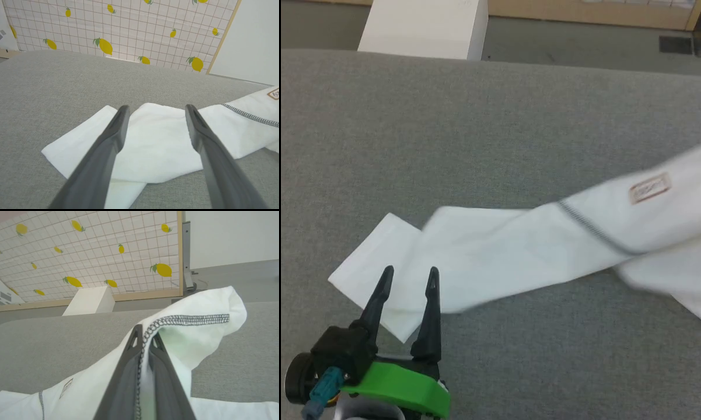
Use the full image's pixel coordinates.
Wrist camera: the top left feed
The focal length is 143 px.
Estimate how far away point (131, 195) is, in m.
0.157
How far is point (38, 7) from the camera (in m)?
0.755
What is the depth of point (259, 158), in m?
0.224
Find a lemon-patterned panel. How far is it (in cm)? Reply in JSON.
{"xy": [117, 25], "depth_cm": 80.9}
